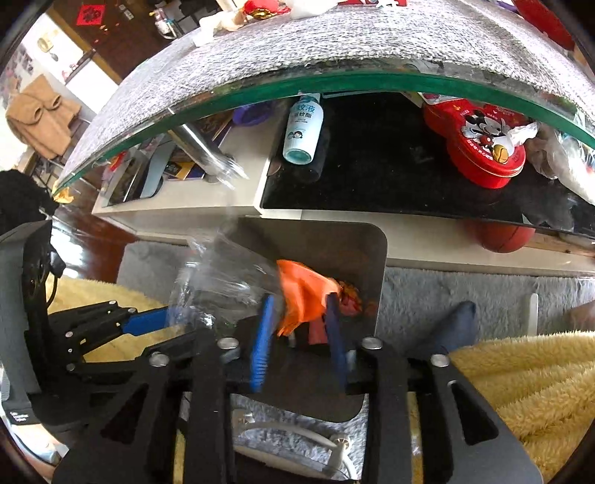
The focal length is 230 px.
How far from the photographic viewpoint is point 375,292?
19.3 cm

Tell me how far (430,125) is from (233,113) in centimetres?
32.0

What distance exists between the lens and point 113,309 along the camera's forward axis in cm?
14.4

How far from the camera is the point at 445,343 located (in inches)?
11.92

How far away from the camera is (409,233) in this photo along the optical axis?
35.7 centimetres

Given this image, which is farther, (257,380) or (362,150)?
(362,150)

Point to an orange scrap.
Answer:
(301, 286)

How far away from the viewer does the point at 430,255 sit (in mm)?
340

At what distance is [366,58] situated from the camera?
7.6 cm

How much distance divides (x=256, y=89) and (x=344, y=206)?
0.563ft

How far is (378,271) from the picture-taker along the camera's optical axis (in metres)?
0.197

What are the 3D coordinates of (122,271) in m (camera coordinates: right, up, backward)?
(-0.644, -0.099, -0.661)

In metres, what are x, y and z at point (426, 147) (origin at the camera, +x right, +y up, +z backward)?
(0.164, 0.124, -0.238)

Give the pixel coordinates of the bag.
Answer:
[222, 276]

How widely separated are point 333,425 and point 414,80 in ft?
1.647

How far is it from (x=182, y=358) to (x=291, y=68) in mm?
135

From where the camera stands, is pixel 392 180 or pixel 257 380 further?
pixel 392 180

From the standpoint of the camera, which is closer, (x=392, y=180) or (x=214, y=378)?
(x=214, y=378)

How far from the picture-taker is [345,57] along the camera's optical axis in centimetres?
7.9
